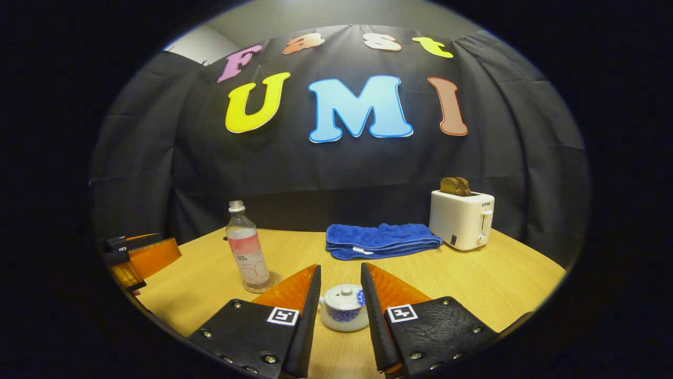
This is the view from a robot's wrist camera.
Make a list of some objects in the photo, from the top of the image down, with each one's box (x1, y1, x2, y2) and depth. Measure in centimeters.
1. colorful letter cutout: [225, 72, 290, 133]; 57.2 cm
2. colorful letter cutout: [308, 75, 413, 143]; 53.9 cm
3. colorful letter cutout: [428, 77, 468, 136]; 52.3 cm
4. white toaster: [429, 190, 494, 251]; 33.2 cm
5. clear plastic bottle: [226, 200, 270, 288]; 24.0 cm
6. blue towel: [326, 223, 443, 260]; 44.6 cm

